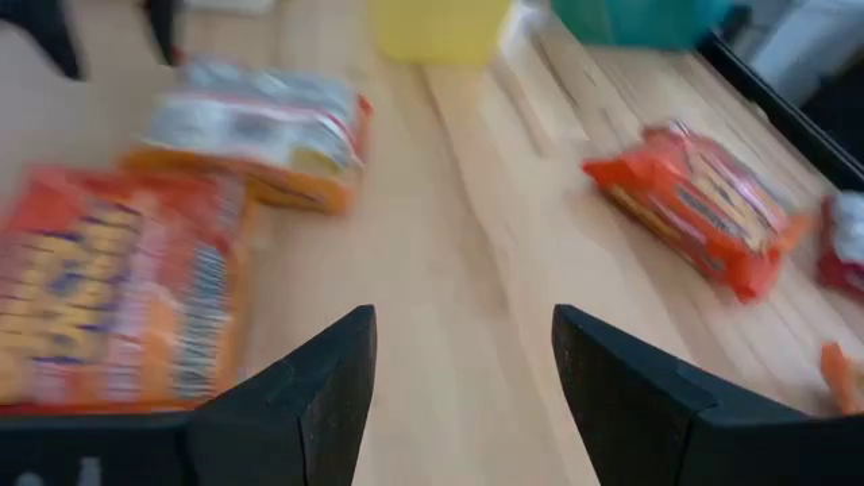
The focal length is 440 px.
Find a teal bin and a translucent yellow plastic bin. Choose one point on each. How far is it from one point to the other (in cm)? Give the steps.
Teal bin: at (662, 24), depth: about 50.5 cm
Translucent yellow plastic bin: at (429, 31), depth: about 38.9 cm
Difference across the image: about 27.8 cm
Depth difference = 50.5 - 38.9 = 11.6 cm
Straight-line distance = sqrt(difference across the image^2 + depth difference^2) = sqrt(27.8^2 + 11.6^2) = 30.1 cm
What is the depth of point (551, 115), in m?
0.403
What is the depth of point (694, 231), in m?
0.301
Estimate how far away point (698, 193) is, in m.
0.305
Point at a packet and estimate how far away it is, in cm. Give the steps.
Location: (677, 181)
Edge pixels: (635, 147), (779, 264)
Size in pixels = sqrt((779 - 635)^2 + (264 - 147)^2) = 186 px
Actual size: about 12.7 cm
Depth = focal length * actual size / size in pixels = 440 * 12.7 / 186 = 30.0 cm
